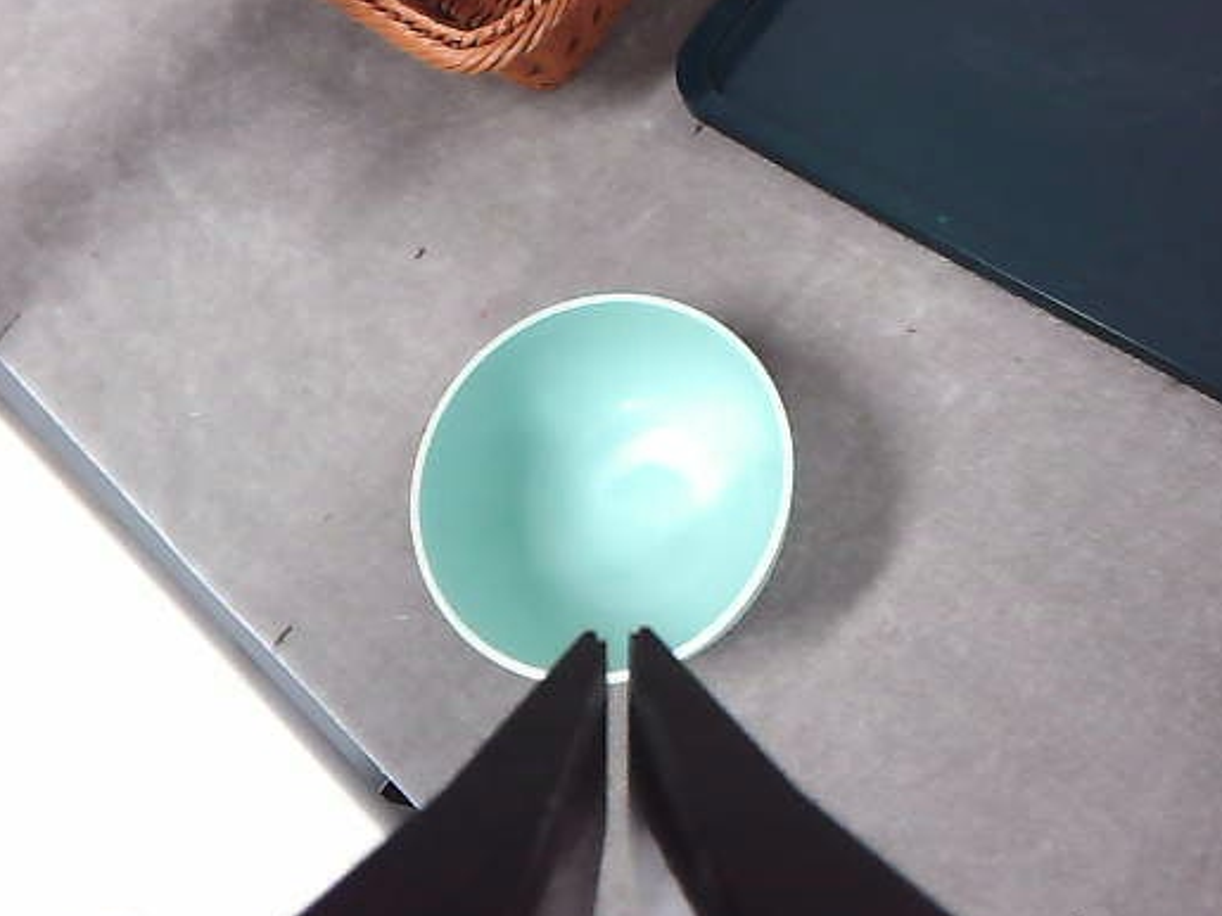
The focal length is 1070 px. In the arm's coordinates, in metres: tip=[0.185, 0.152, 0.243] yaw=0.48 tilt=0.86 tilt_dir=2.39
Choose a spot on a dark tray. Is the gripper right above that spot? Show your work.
Dark tray: at (1064, 58)
Going straight down, the gripper lands at: (876, 807)
Error right in the image ≈ 0.087 m
Error up in the image ≈ 0.240 m
Image right, in the arm's axes = (cos(yaw), sin(yaw)) = (cos(0.48), sin(0.48)) = (0.887, 0.462)
Image up, in the arm's axes = (-sin(yaw), cos(yaw)) = (-0.462, 0.887)
Move = error right * image right + error up * image up = 0.087 * (0.887, 0.462) + 0.240 * (-0.462, 0.887) = (-0.034, 0.253) m
Goal = tip + move = (0.185, 0.152) + (-0.034, 0.253) = (0.151, 0.405) m
Length of the move = sqrt((-0.034)^2 + 0.253^2) = 0.255 m
Lined up (within 0.02 m)? 0.255 >= 0.02, so no
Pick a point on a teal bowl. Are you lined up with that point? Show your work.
Teal bowl: at (606, 459)
Going straight down, the gripper lands at: (876, 807)
Error right in the image ≈ -0.079 m
Error up in the image ≈ 0.112 m
Image right, in the arm's axes = (cos(yaw), sin(yaw)) = (cos(0.48), sin(0.48)) = (0.887, 0.462)
Image up, in the arm's axes = (-sin(yaw), cos(yaw)) = (-0.462, 0.887)
Move = error right * image right + error up * image up = -0.079 * (0.887, 0.462) + 0.112 * (-0.462, 0.887) = (-0.122, 0.063) m
Goal = tip + move = (0.185, 0.152) + (-0.122, 0.063) = (0.063, 0.215) m
Length of the move = sqrt((-0.122)^2 + 0.063^2) = 0.137 m
Lined up (within 0.02 m)? 0.137 >= 0.02, so no
